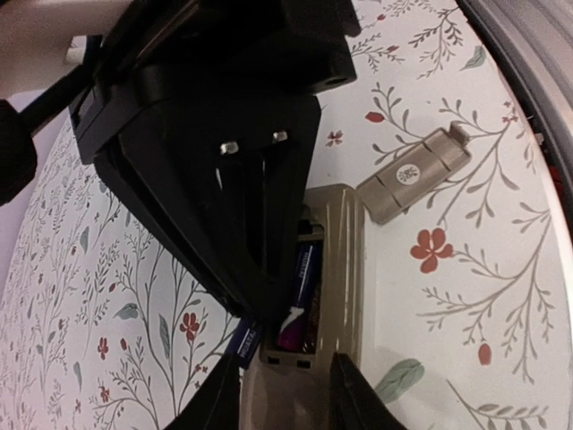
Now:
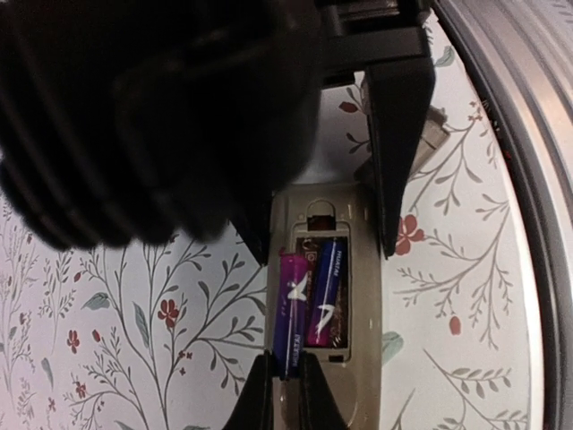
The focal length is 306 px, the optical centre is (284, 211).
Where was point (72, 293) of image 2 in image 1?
[106, 302]
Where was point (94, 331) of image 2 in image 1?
[122, 339]
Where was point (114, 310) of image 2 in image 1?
[141, 320]
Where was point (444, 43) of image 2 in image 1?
[474, 43]
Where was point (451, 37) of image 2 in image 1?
[482, 35]
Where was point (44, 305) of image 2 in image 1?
[81, 312]
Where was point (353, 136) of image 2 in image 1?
[379, 147]
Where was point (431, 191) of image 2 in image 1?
[461, 201]
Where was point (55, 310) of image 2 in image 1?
[90, 318]
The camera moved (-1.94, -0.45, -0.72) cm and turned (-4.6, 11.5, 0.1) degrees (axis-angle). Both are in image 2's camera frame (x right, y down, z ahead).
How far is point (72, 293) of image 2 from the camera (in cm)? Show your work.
In image 1: (106, 302)
Lens distortion: too large to triangulate
Depth ≈ 18.5 cm
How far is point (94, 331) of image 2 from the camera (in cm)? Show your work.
In image 1: (122, 339)
Lens distortion: too large to triangulate
Depth ≈ 16.8 cm
